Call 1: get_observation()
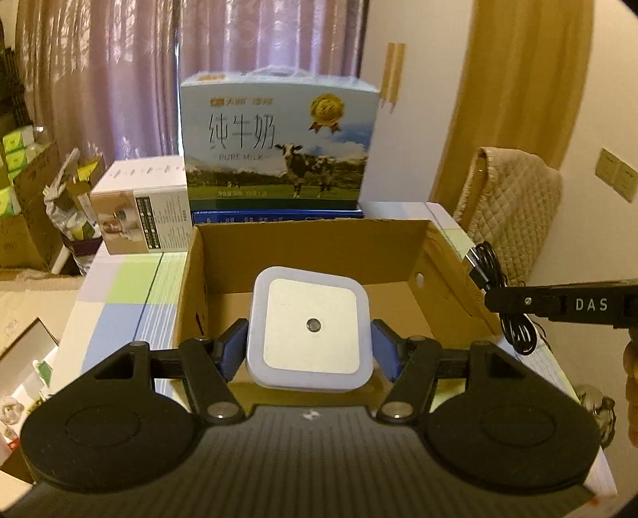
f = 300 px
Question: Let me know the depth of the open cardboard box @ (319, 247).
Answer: 40.9 centimetres.

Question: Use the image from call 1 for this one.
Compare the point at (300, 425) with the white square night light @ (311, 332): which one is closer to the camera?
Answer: The point at (300, 425).

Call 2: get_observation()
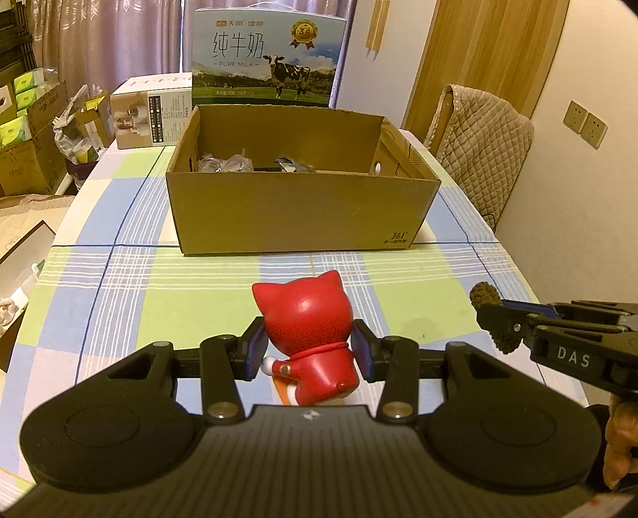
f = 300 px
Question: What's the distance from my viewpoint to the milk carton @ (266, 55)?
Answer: 44.8 centimetres.

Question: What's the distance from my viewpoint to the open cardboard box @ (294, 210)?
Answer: 34.9 centimetres.

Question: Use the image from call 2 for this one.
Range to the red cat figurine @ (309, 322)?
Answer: 12.8 centimetres.

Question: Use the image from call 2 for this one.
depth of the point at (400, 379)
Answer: 7.4 centimetres.

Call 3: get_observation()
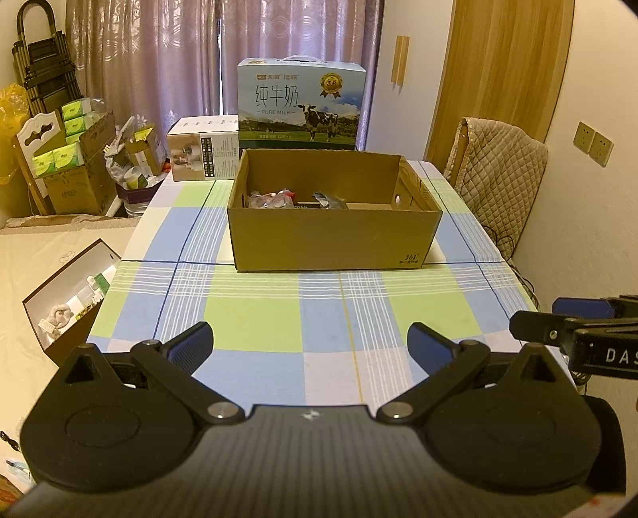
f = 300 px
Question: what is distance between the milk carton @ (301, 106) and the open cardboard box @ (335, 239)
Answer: 33.1 centimetres.

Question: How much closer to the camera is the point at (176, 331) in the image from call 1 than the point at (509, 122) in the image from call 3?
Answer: 53.5 centimetres.

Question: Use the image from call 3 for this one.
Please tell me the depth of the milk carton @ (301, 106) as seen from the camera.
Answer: 59.1 centimetres.

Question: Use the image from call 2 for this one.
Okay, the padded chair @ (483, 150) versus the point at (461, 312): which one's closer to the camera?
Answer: The point at (461, 312).

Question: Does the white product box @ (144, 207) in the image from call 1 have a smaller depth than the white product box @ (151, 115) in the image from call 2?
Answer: Yep.

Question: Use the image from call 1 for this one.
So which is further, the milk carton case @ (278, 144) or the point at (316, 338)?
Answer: The milk carton case @ (278, 144).

